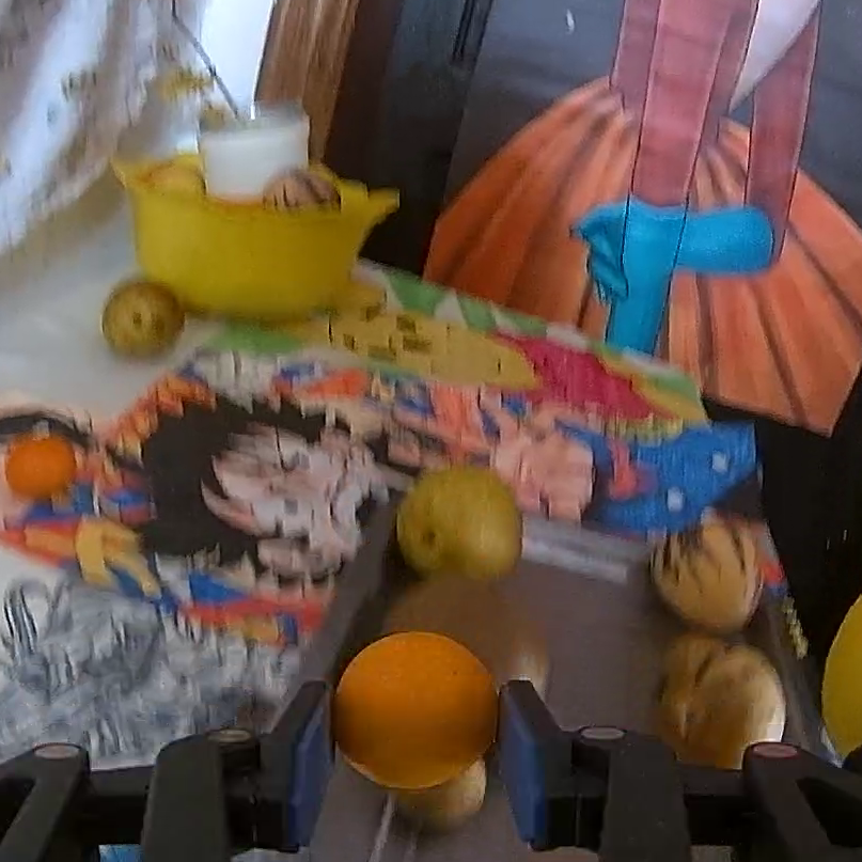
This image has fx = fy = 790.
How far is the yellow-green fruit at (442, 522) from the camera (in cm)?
32.0
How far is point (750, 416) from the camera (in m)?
0.977
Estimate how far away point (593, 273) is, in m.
0.908
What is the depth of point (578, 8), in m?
0.749
